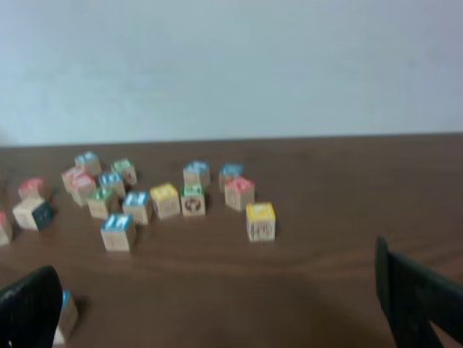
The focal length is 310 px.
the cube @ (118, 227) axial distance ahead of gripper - 0.221 m
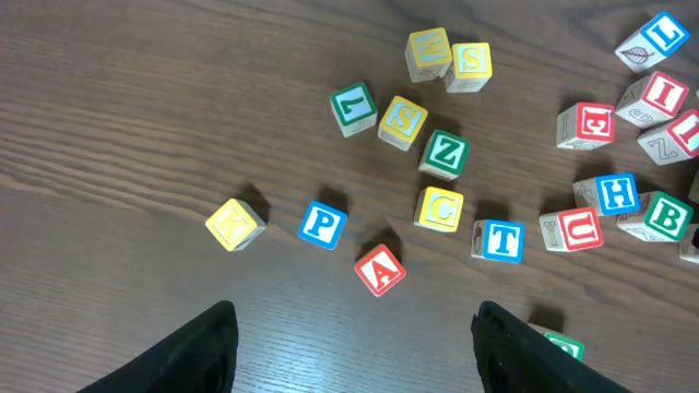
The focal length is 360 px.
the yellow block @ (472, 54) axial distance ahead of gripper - 0.239 m
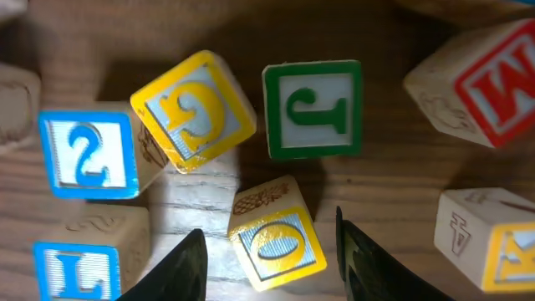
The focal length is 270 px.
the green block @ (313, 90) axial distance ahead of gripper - 0.011 m
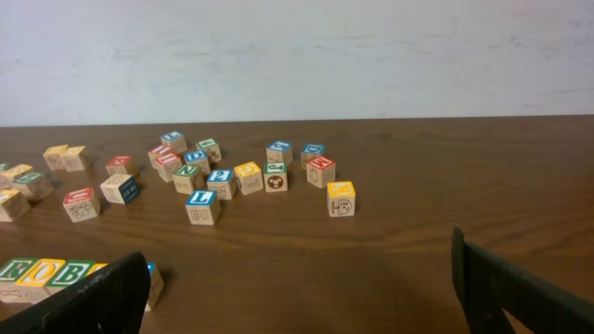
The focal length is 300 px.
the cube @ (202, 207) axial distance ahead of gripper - 0.223 m
